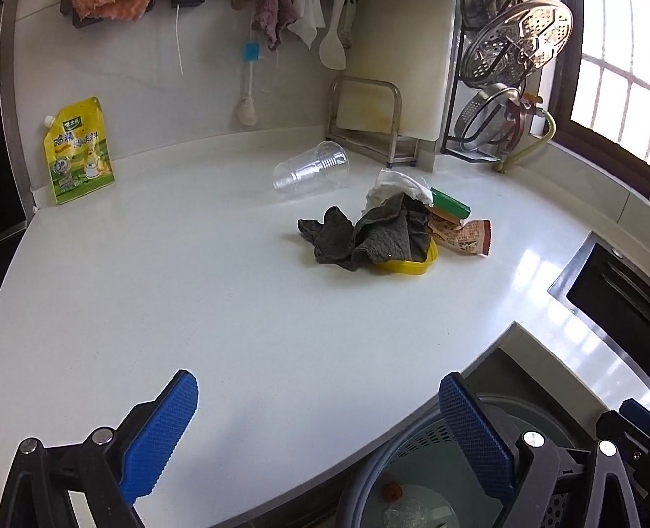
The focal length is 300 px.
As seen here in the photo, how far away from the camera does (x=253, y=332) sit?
0.213 m

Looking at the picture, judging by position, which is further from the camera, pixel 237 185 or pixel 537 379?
pixel 237 185

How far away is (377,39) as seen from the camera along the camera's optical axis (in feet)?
1.662

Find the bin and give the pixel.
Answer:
(423, 440)

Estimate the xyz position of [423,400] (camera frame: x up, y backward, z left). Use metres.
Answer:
(-0.088, -0.177, -0.065)

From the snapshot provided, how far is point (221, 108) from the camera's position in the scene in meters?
0.538

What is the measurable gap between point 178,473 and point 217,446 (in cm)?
2.9

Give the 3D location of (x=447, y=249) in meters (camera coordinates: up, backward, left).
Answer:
(0.018, -0.334, -0.143)

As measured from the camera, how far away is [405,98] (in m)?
0.485

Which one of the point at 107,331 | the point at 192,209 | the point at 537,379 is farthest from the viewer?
the point at 192,209

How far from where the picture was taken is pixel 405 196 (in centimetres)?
31.1

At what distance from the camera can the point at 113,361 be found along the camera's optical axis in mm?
174

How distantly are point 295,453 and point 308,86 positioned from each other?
69.1cm

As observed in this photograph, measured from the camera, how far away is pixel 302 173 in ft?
1.283

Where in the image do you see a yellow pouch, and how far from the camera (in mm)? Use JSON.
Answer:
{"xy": [79, 155], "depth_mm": 389}

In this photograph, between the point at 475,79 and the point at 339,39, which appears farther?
the point at 339,39

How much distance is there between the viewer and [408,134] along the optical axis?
20.18 inches

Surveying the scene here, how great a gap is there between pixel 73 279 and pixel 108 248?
0.058 m

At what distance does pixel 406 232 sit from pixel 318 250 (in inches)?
3.49

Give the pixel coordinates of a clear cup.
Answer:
(312,170)
